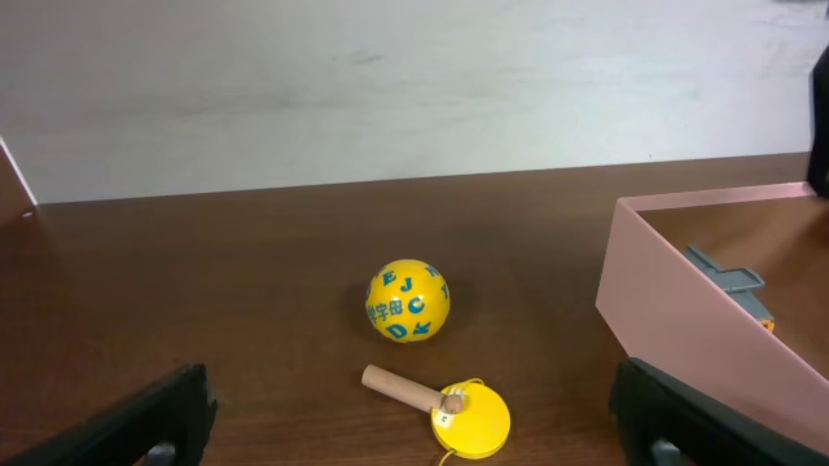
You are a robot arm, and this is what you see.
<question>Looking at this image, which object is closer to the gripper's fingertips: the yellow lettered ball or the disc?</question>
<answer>the disc</answer>
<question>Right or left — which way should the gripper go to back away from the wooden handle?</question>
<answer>right</answer>
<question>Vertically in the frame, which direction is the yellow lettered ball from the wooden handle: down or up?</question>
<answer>up</answer>
